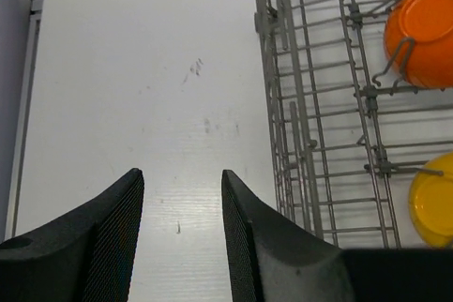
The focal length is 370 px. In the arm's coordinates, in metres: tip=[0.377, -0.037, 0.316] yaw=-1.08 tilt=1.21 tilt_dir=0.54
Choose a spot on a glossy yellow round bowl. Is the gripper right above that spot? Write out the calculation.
Glossy yellow round bowl: pixel (452, 204)
Where the gripper would land: (230, 229)
Error right in the picture ≈ 0.194 m
Error up in the picture ≈ 0.012 m
Picture right, in the arm's axes = (cos(yaw), sin(yaw)) = (cos(-1.08), sin(-1.08)) = (0.471, -0.882)
Picture up, in the arm's axes = (-sin(yaw), cos(yaw)) = (0.882, 0.471)
Move = error right × picture right + error up × picture up = 0.194 × (0.471, -0.882) + 0.012 × (0.882, 0.471) = (0.102, -0.165) m
Goal = tip + move = (0.377, -0.037) + (0.102, -0.165) = (0.479, -0.202) m
Length of the move = √(0.102² + (-0.165)²) = 0.194 m
Lined up (within 0.02 m)? 0.194 ≥ 0.02, so no
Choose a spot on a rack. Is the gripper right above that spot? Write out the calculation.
Rack: pixel (354, 130)
Where the gripper would land: (230, 229)
Error right in the picture ≈ 0.151 m
Error up in the picture ≈ 0.113 m
Picture right, in the arm's axes = (cos(yaw), sin(yaw)) = (cos(-1.08), sin(-1.08)) = (0.471, -0.882)
Picture up, in the arm's axes = (-sin(yaw), cos(yaw)) = (0.882, 0.471)
Move = error right × picture right + error up × picture up = 0.151 × (0.471, -0.882) + 0.113 × (0.882, 0.471) = (0.171, -0.080) m
Goal = tip + move = (0.377, -0.037) + (0.171, -0.080) = (0.548, -0.117) m
Length of the move = √(0.171² + (-0.080)²) = 0.189 m
Lined up (within 0.02 m)? 0.189 ≥ 0.02, so no
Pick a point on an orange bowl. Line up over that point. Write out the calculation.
Orange bowl: pixel (447, 15)
Where the gripper would land: (230, 229)
Error right in the picture ≈ 0.216 m
Error up in the picture ≈ 0.183 m
Picture right, in the arm's axes = (cos(yaw), sin(yaw)) = (cos(-1.08), sin(-1.08)) = (0.471, -0.882)
Picture up, in the arm's axes = (-sin(yaw), cos(yaw)) = (0.882, 0.471)
Move = error right × picture right + error up × picture up = 0.216 × (0.471, -0.882) + 0.183 × (0.882, 0.471) = (0.263, -0.104) m
Goal = tip + move = (0.377, -0.037) + (0.263, -0.104) = (0.640, -0.141) m
Length of the move = √(0.263² + (-0.104)²) = 0.283 m
Lined up before moving (within 0.02 m)? 0.283 ≥ 0.02, so no
